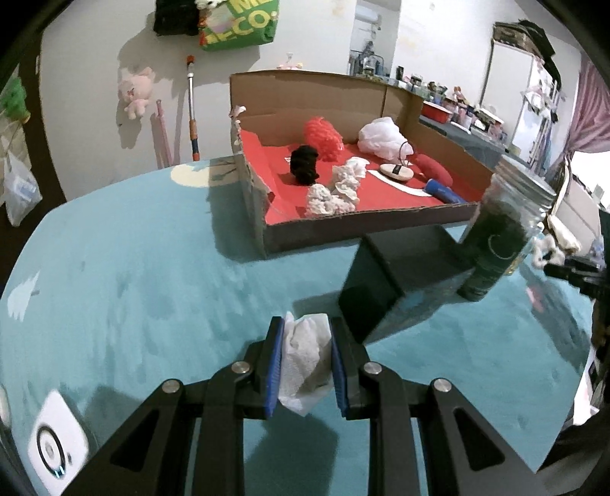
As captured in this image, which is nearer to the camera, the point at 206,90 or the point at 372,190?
the point at 372,190

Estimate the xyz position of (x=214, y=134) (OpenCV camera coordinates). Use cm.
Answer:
(-47.2, -67.7, 101.1)

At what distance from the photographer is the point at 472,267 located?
115mm

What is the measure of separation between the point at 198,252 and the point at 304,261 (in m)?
0.094

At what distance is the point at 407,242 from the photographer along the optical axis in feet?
0.396

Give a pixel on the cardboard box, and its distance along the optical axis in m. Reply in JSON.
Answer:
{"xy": [266, 213], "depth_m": 0.166}

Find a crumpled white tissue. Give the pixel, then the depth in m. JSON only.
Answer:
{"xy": [305, 355], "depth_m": 0.104}

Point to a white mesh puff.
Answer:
(381, 136)

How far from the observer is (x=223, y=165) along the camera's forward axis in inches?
12.22

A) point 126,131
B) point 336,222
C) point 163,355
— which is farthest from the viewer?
point 126,131

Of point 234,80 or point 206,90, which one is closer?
point 234,80

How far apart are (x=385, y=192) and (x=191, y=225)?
23.5 centimetres

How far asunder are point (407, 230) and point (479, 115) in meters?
1.763

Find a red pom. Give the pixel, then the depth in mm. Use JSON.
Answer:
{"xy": [322, 137], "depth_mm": 299}

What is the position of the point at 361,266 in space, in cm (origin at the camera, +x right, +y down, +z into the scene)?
(3.1, 0.1, 12.5)

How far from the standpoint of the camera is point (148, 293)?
0.156 metres

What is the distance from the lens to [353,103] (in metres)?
0.342

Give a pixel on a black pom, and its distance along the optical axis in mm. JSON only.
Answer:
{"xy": [304, 164], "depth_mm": 255}

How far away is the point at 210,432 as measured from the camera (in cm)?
4.9

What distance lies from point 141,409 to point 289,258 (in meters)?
0.157

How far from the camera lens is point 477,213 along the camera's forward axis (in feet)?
0.499

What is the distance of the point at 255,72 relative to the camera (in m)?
0.258

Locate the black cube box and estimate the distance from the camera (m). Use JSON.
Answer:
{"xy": [396, 278], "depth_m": 0.103}
